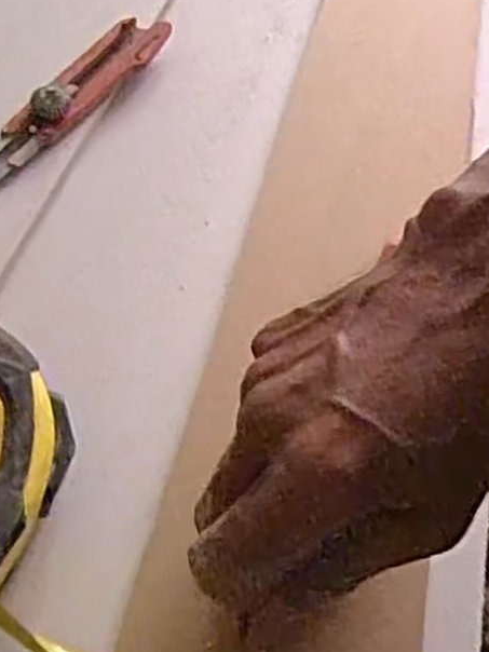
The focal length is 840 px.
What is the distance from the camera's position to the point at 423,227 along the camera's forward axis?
295 millimetres

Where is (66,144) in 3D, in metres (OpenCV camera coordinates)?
(-0.096, -0.098, 0.441)

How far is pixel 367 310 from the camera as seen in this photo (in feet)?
0.929

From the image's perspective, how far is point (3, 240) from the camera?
416 mm

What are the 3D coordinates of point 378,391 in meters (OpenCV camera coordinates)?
(0.038, 0.017, 0.264)

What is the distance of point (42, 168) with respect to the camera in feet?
1.410

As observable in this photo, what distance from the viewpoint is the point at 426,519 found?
0.277 metres

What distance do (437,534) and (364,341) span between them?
61 mm

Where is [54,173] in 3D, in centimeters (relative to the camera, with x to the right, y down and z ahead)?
(-10.0, -8.0, 43.1)

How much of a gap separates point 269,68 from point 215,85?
0.141 ft

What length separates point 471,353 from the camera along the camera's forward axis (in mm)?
269

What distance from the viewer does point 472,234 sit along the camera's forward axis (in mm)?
282

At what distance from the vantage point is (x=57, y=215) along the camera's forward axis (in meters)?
0.424

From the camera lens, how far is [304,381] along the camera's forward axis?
27.2cm
